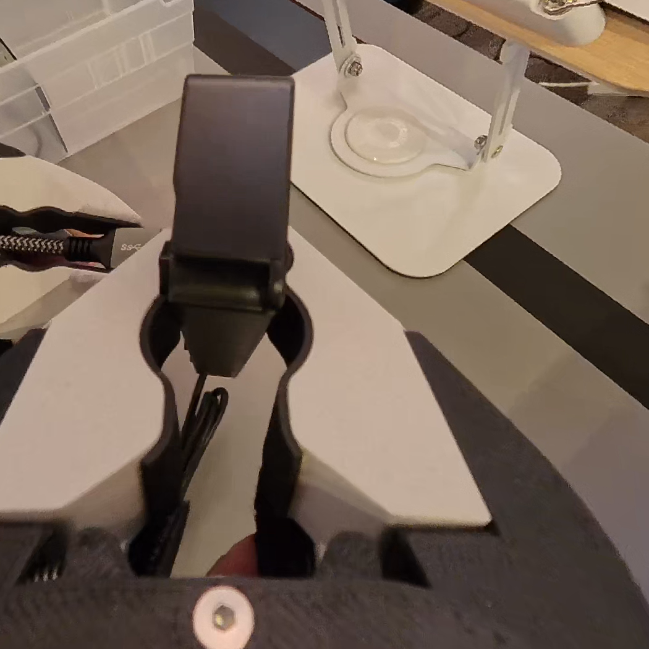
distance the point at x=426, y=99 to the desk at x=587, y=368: 25 cm
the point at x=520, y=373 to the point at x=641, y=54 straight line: 18 cm
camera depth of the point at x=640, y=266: 38 cm
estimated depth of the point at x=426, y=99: 43 cm
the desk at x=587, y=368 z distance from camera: 34 cm
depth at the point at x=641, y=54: 22 cm
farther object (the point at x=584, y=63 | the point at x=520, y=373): The point at x=520, y=373
